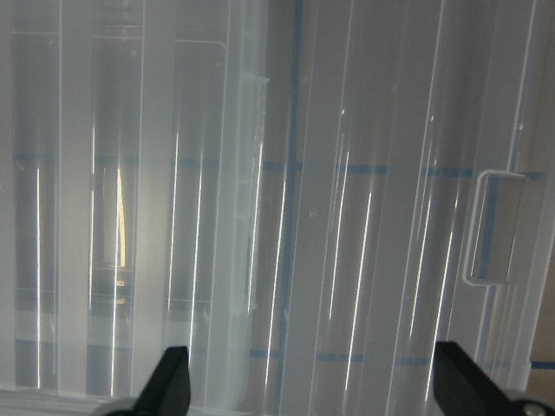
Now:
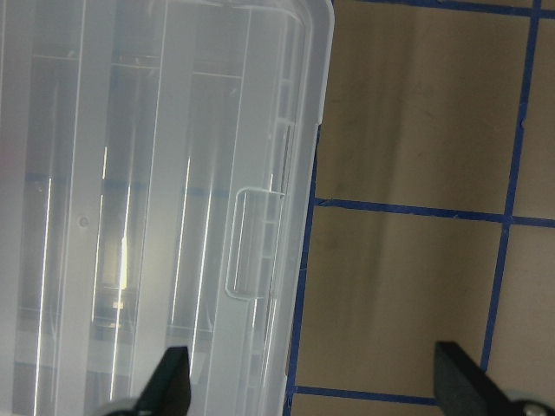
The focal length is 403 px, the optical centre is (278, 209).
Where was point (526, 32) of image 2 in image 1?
out of view
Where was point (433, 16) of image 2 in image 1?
out of view
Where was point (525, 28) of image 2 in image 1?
out of view
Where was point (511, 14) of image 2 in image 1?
out of view
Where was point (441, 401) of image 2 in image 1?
on the gripper
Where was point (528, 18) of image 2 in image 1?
out of view
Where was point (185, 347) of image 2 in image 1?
on the gripper
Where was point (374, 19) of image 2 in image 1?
out of view
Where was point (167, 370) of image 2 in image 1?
on the gripper
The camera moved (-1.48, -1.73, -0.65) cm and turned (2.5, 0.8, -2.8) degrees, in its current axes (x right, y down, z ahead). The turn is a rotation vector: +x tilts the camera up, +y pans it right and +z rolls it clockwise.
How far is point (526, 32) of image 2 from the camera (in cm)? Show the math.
In image 1: out of view, so can't triangulate
Depth by eye ≈ 45.1 cm
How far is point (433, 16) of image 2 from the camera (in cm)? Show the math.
In image 1: out of view, so can't triangulate
Depth by eye ≈ 45.1 cm
